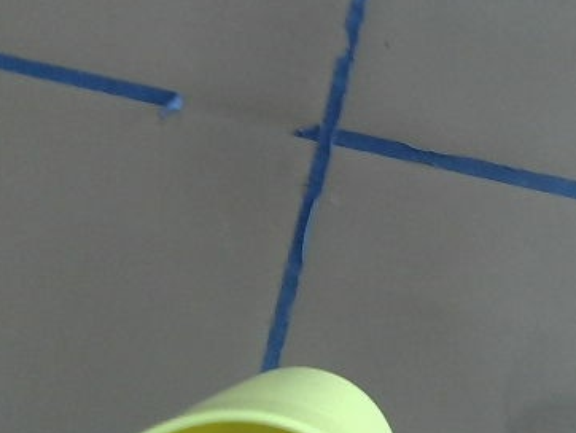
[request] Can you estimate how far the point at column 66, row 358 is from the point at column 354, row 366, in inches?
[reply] 6.9 in
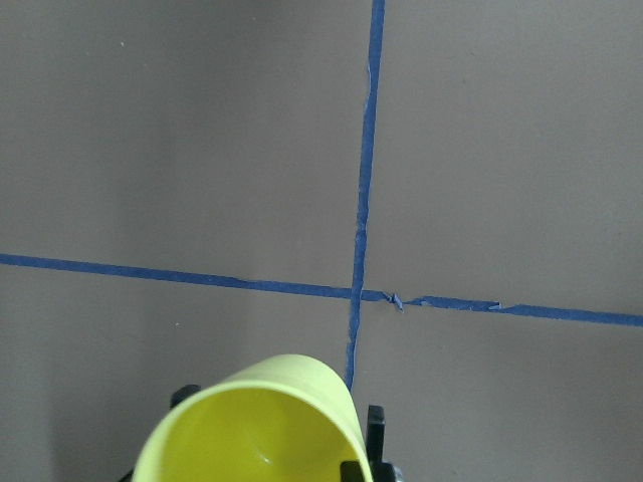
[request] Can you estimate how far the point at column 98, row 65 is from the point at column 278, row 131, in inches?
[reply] 6.6 in
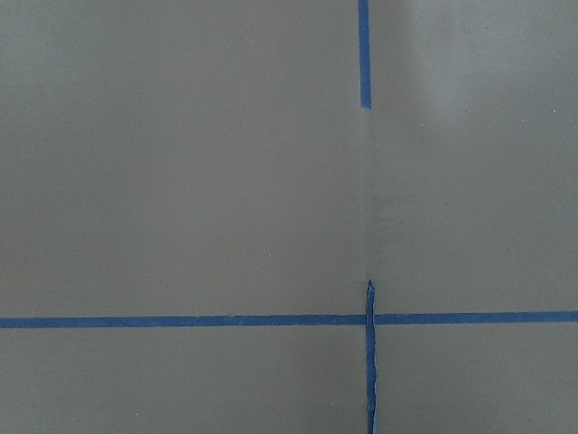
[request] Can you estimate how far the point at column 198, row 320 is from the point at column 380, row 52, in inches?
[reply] 12.6 in
